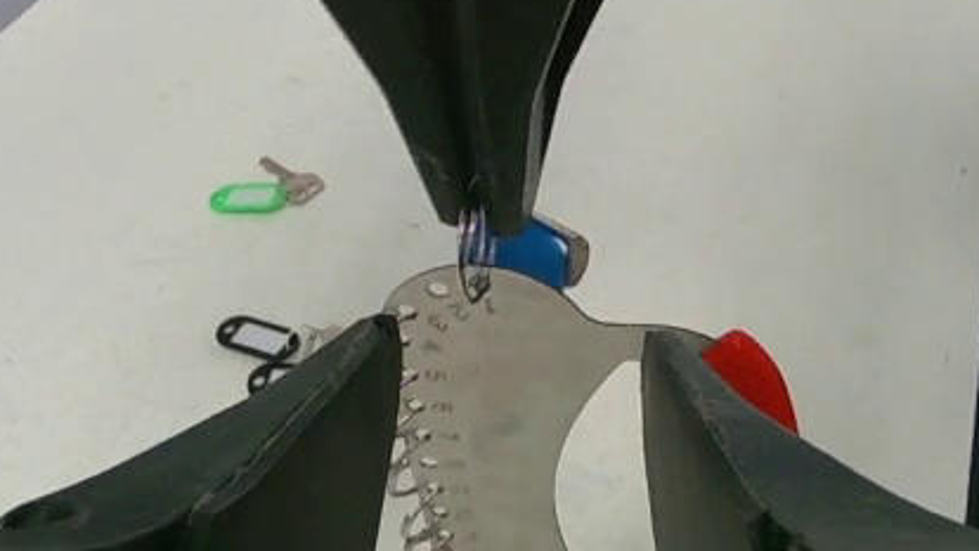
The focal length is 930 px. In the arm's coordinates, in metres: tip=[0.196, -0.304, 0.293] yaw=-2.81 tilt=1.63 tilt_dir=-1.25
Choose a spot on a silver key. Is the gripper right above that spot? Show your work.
Silver key: at (301, 188)
Going straight down, the gripper lands at: (514, 346)
Offset right in the image ≈ -0.167 m
Offset up in the image ≈ 0.318 m
Image right, in the arm's axes = (cos(yaw), sin(yaw)) = (cos(-2.81), sin(-2.81)) = (-0.946, -0.326)
Image up, in the arm's axes = (-sin(yaw), cos(yaw)) = (0.326, -0.946)
Move = offset right * image right + offset up * image up = -0.167 * (-0.946, -0.326) + 0.318 * (0.326, -0.946) = (0.262, -0.246) m
Goal = tip + move = (0.196, -0.304) + (0.262, -0.246) = (0.458, -0.550) m
Distance to move = sqrt(0.262^2 + (-0.246)^2) = 0.359 m
Lined up (within 0.02 m)? 0.359 >= 0.02, so no
